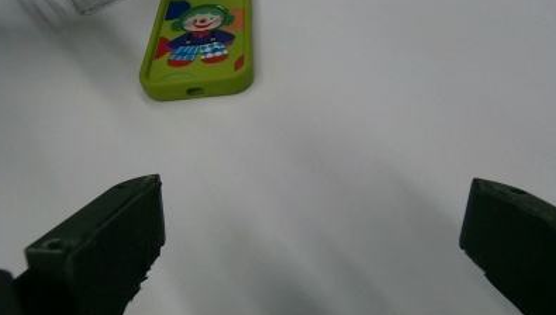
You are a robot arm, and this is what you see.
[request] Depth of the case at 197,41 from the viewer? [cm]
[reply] 22.2 cm or so.
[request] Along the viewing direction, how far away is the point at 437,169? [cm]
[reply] It's roughly 16.0 cm from the lens.
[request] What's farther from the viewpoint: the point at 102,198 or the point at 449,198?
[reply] the point at 449,198
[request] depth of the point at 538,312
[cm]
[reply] Depth: 6.6 cm.
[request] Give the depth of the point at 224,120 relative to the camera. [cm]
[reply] Roughly 19.2 cm.
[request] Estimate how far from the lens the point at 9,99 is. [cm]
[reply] 22.3 cm or so.
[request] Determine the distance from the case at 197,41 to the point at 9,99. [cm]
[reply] It's about 14.3 cm.
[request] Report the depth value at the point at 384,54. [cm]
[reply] Looks like 21.6 cm.
